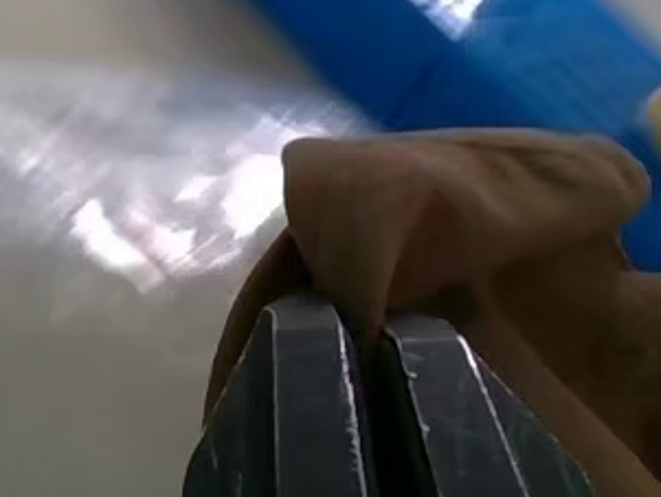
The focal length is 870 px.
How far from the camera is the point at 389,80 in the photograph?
40.3 cm

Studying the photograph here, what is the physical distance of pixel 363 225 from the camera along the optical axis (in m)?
0.095

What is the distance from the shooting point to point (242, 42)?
39.0cm

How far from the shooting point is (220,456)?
69 millimetres

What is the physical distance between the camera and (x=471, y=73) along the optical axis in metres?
0.378

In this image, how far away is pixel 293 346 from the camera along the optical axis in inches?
3.07

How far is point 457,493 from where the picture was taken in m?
0.065

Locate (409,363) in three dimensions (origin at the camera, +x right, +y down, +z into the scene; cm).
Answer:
(0.7, 1.0, 7.8)

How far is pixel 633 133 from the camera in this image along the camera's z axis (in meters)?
0.423

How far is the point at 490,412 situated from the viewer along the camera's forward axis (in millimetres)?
74
